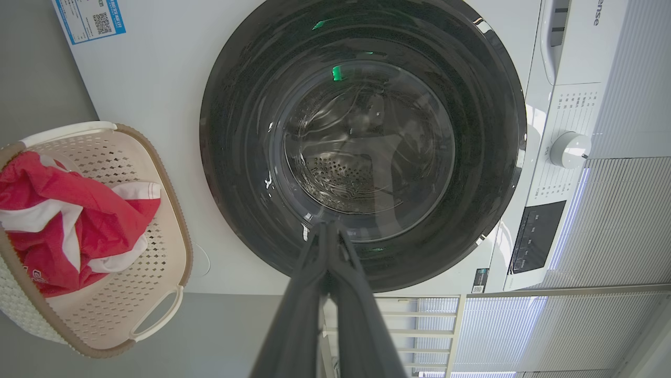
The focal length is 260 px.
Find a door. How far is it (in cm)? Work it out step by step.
Position in the image: (236, 132)
Endpoints: (201, 146), (518, 146)
Size in pixels = 518 - 201 = 317 px
True size: about 42.3 cm
Depth = focal length * true size / size in pixels = 260 * 42.3 / 317 = 34.7 cm
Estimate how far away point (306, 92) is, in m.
0.367
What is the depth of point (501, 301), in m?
1.574
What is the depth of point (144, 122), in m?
0.387
